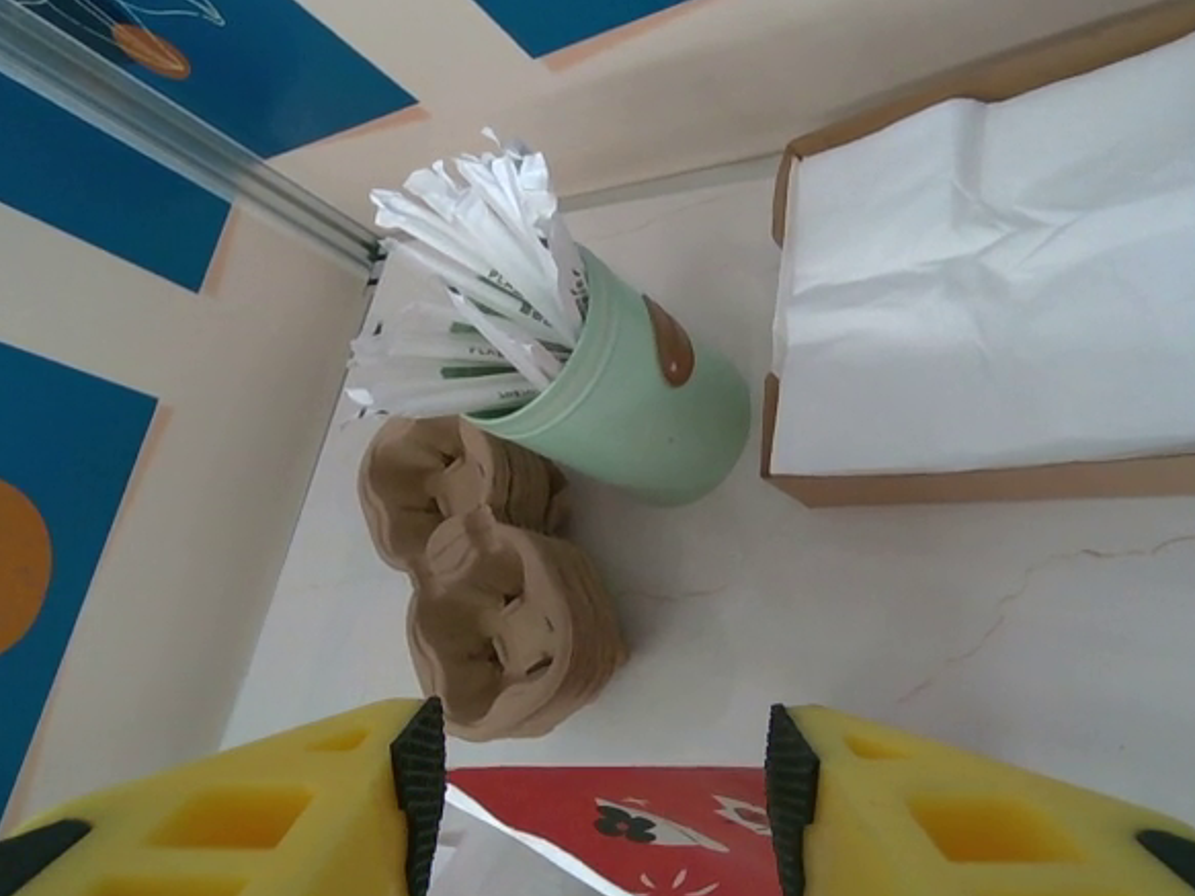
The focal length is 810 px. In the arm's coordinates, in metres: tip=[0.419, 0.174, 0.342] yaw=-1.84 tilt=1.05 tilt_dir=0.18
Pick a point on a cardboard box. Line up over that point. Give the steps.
Cardboard box: at (1097, 46)
Going straight down, the gripper lands at: (1073, 800)
Error right in the picture ≈ 0.087 m
Error up in the picture ≈ 0.327 m
Picture right, in the arm's axes = (cos(yaw), sin(yaw)) = (cos(-1.84), sin(-1.84)) = (-0.266, -0.964)
Picture up, in the arm's axes = (-sin(yaw), cos(yaw)) = (0.964, -0.266)
Move = error right * picture right + error up * picture up = 0.087 * (-0.266, -0.964) + 0.327 * (0.964, -0.266) = (0.292, -0.171) m
Target = tip + move = (0.419, 0.174) + (0.292, -0.171) = (0.711, 0.003) m
Length of the move = sqrt(0.292^2 + (-0.171)^2) = 0.338 m
Already lined up (within 0.02 m)? 0.338 >= 0.02, so no
